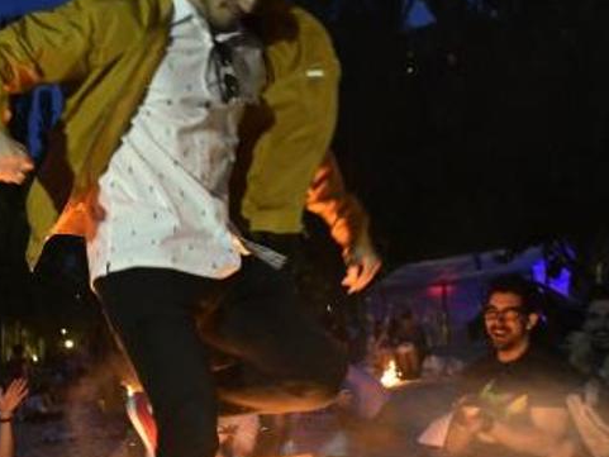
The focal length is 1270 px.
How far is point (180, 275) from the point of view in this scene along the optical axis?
10.2 ft

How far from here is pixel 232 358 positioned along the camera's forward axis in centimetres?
351

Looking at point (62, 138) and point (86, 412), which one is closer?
point (62, 138)

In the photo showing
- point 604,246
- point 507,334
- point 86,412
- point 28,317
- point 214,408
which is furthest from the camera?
point 28,317

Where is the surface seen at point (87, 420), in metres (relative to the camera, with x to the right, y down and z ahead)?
(-2.46, 2.19, 14.17)

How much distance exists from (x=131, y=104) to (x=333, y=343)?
0.84 meters

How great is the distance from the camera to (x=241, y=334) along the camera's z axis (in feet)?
10.8

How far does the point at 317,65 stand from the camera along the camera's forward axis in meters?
3.52

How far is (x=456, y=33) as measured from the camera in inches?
954

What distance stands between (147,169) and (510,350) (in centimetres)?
308

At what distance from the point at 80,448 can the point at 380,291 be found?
17.6 metres

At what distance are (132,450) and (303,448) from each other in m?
1.73

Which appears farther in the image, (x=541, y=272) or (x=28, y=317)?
(x=28, y=317)

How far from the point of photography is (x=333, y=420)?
10.8m

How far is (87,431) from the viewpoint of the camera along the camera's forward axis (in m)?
13.1

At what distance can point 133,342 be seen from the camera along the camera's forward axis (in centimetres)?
309

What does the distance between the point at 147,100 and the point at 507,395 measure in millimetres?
3055

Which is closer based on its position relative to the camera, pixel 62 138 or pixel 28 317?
pixel 62 138

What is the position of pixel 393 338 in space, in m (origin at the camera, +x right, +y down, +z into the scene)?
(1.35, 1.70, 19.69)

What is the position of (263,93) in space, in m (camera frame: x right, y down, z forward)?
(-0.11, -0.36, 3.43)

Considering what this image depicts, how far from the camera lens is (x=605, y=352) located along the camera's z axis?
7.28m

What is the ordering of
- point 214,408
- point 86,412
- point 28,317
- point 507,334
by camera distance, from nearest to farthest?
point 214,408 → point 507,334 → point 86,412 → point 28,317

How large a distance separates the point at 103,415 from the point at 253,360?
11283mm
